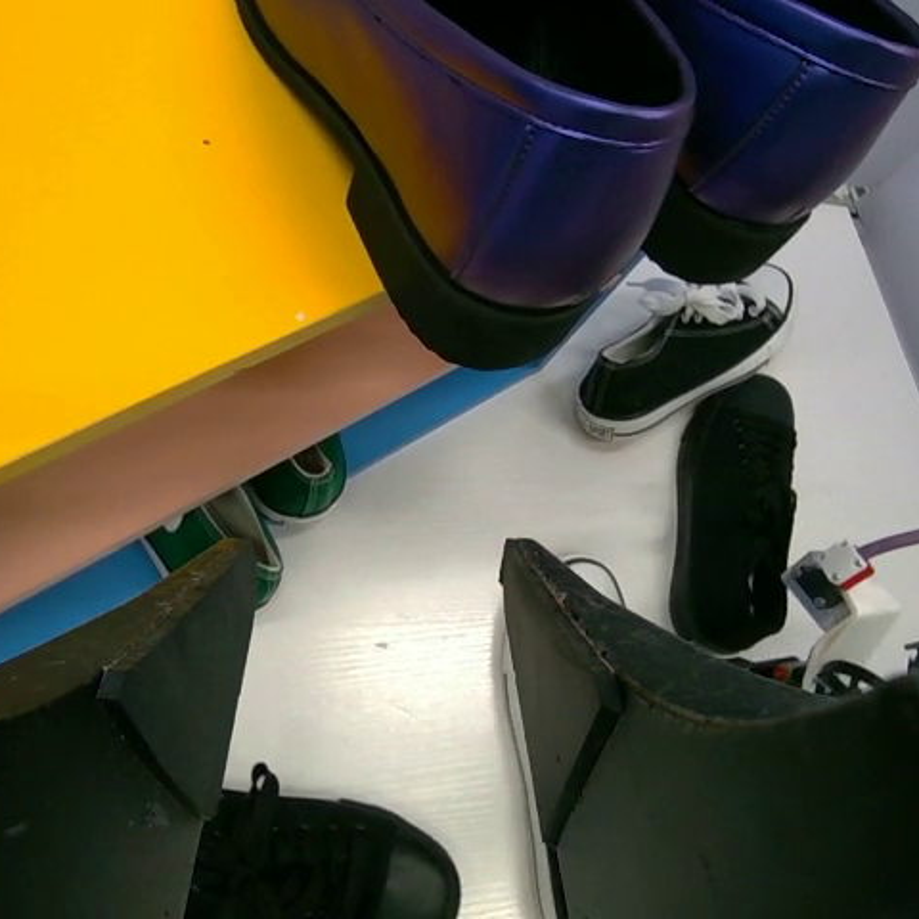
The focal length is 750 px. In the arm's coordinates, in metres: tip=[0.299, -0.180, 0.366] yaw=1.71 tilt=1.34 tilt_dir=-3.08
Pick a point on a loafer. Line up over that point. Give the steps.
Loafer: pixel (805, 81)
Spot straight below the gripper: (309, 639)
Offset right in the picture ≈ 0.140 m
Offset up in the picture ≈ 0.170 m
Picture right, in the arm's axes = (cos(yaw), sin(yaw)) = (cos(1.71), sin(1.71)) = (-0.139, 0.990)
Picture up, in the arm's axes = (-sin(yaw), cos(yaw)) = (-0.990, -0.139)
Move = offset right × picture right + offset up × picture up = 0.140 × (-0.139, 0.990) + 0.170 × (-0.990, -0.139) = (-0.188, 0.115) m
Target = tip + move = (0.299, -0.180) + (-0.188, 0.115) = (0.111, -0.065) m
Distance to move = √((-0.188)² + 0.115²) = 0.220 m
Already lined up (within 0.02 m)? 0.220 ≥ 0.02, so no
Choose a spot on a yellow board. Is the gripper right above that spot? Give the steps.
Yellow board: pixel (67, 211)
Spot straight below the gripper: (309, 639)
Offset right in the picture ≈ -0.089 m
Offset up in the picture ≈ 0.136 m
Picture right, in the arm's axes = (cos(yaw), sin(yaw)) = (cos(1.71), sin(1.71)) = (-0.139, 0.990)
Picture up, in the arm's axes = (-sin(yaw), cos(yaw)) = (-0.990, -0.139)
Move = offset right × picture right + offset up × picture up = -0.089 × (-0.139, 0.990) + 0.136 × (-0.990, -0.139) = (-0.122, -0.107) m
Target = tip + move = (0.299, -0.180) + (-0.122, -0.107) = (0.177, -0.287) m
Distance to move = √((-0.122)² + (-0.107)²) = 0.162 m
Lined up (within 0.02 m)? 0.162 ≥ 0.02, so no
